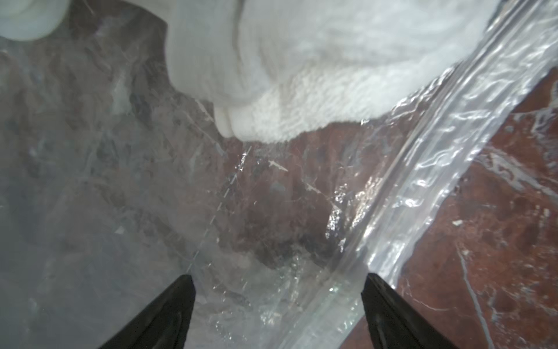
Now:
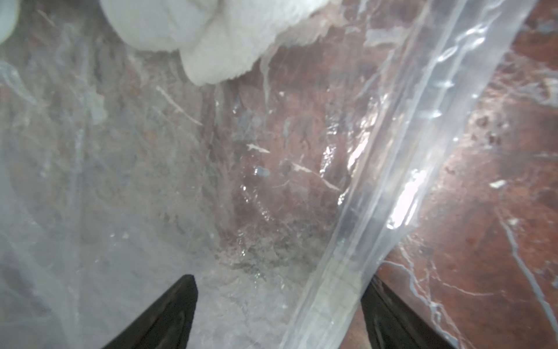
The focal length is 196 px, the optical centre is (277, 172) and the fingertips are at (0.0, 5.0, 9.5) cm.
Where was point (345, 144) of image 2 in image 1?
[354, 176]
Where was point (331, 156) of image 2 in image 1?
[342, 185]
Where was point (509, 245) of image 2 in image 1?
[461, 271]
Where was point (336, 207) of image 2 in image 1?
[339, 227]
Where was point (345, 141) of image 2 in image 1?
[354, 173]
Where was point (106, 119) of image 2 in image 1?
[129, 112]
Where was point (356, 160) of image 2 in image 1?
[362, 191]
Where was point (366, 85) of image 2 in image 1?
[374, 132]
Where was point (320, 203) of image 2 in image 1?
[327, 222]
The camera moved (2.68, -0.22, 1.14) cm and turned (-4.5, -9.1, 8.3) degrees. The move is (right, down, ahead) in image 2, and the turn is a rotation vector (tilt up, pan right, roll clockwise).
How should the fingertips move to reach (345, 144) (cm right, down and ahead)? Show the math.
Same point in image 1: (354, 176)
Lens distortion: small
Corrected for the turn = (354, 176) rotated by (4.5, 9.1, -8.3) degrees = (392, 146)
Shift in x = 392 - 345 = 47 px
Pixels from centre = 392 - 277 = 115 px
Depth = (focal length × move right - pixels from centre × move ahead) / shift = (196 × 2.68 - 115 × 1.14) / 47 = (525.28 - 131.1) / 47 = 394.18 / 47 = 8.4 cm
Right of the camera = (x - centre x) × depth / focal length = (345 - 277) × 8.4 / 196 = 2.9 cm
Down from the camera = (y - centre y) × depth / focal length = (144 - 172) × 8.4 / 196 = -1.2 cm
Offset = (right, down, depth) - fingertips = (2.9, -1.2, 8.4) - (0.0, 5.0, 9.5) = (2.9, -6.2, -1.1) cm
Between the fingers? no
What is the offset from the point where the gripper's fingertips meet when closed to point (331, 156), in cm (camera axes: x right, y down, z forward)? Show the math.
Same point in image 1: (342, 185)
Lens distortion: small
Corrected for the turn = (342, 185) rotated by (4.5, 9.1, -8.3) degrees = (379, 157)
Shift in x = 379 - 331 = 48 px
Pixels from centre = 379 - 277 = 102 px
Depth = (focal length × move right - pixels from centre × move ahead) / shift = (196 × 2.68 - 102 × 1.14) / 48 = (525.28 - 116.28) / 48 = 409 / 48 = 8.5 cm
Right of the camera = (x - centre x) × depth / focal length = (331 - 277) × 8.5 / 196 = 2.3 cm
Down from the camera = (y - centre y) × depth / focal length = (156 - 172) × 8.5 / 196 = -0.7 cm
Offset = (right, down, depth) - fingertips = (2.3, -0.7, 8.5) - (0.0, 5.0, 9.5) = (2.3, -5.7, -1.0) cm
Between the fingers? no
